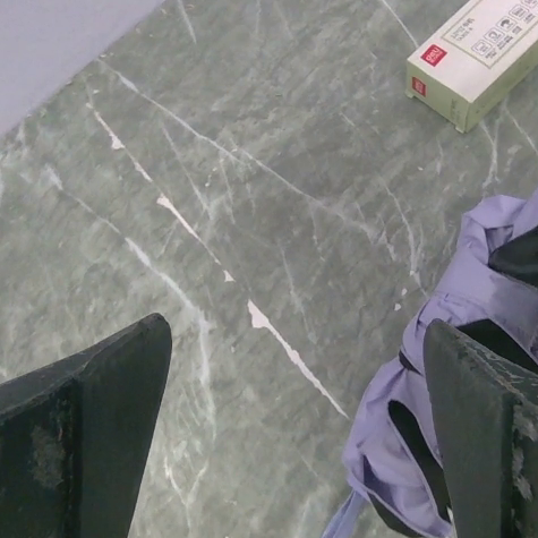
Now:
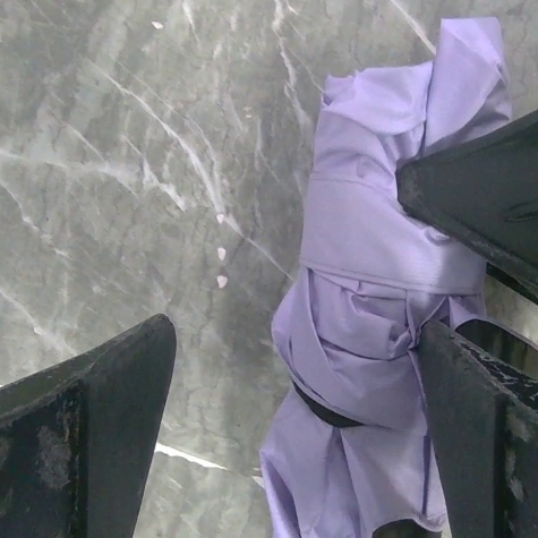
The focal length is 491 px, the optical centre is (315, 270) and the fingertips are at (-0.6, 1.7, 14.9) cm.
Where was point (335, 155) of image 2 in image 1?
[464, 239]
